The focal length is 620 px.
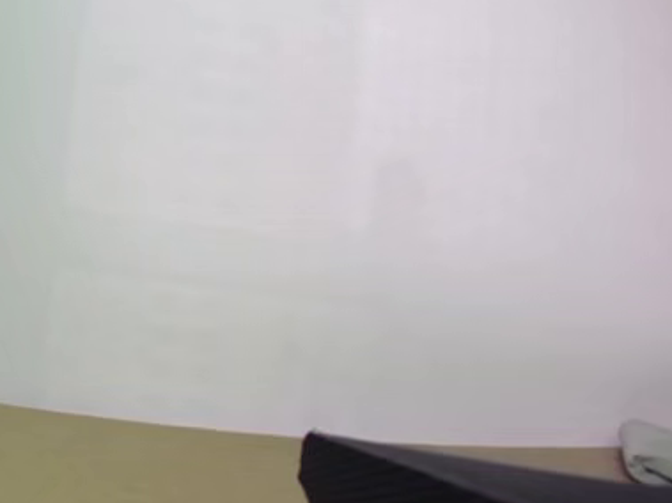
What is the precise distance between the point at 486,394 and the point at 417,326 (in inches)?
5.20

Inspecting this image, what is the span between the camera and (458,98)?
650 millimetres

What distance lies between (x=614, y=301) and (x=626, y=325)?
0.152ft

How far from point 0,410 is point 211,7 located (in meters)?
0.425

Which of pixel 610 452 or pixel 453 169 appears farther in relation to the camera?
pixel 610 452

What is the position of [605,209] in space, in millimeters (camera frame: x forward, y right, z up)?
(752, 363, 57)

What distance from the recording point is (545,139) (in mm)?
703

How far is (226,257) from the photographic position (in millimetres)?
564

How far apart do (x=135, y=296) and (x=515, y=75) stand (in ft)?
1.612

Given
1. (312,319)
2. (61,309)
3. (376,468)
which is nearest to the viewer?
(376,468)

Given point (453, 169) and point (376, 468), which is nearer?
point (376, 468)

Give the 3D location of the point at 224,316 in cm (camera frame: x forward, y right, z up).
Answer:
(56.8, -10.5, -6.1)

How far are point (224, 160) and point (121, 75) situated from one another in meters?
0.122

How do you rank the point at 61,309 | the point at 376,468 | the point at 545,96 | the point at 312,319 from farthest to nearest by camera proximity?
the point at 545,96
the point at 312,319
the point at 61,309
the point at 376,468

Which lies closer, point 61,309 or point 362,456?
point 362,456

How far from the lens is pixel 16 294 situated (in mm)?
491

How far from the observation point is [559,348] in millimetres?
734

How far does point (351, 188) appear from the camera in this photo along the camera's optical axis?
0.608 metres

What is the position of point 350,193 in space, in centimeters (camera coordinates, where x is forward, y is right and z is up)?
(60.7, 1.5, 5.6)

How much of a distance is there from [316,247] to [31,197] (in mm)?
272

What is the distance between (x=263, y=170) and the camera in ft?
1.872

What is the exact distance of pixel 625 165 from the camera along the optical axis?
0.764 m

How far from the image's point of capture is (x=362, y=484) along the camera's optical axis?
0.091 meters
